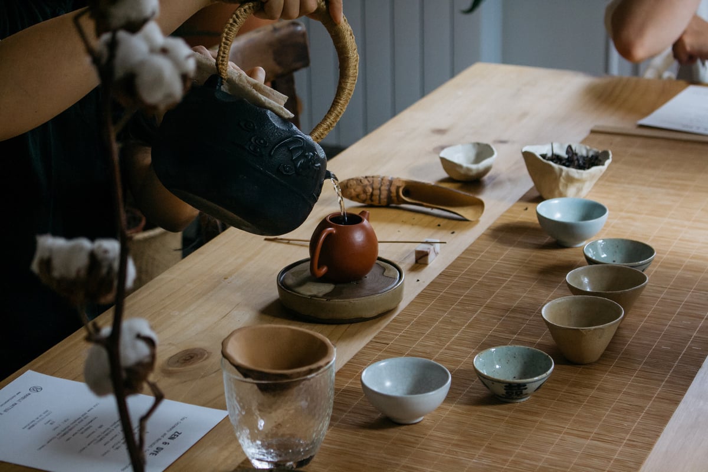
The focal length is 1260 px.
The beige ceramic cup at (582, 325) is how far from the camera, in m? 1.14
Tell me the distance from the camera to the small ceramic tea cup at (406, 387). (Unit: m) 1.06
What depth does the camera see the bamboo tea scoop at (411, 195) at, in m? 1.45
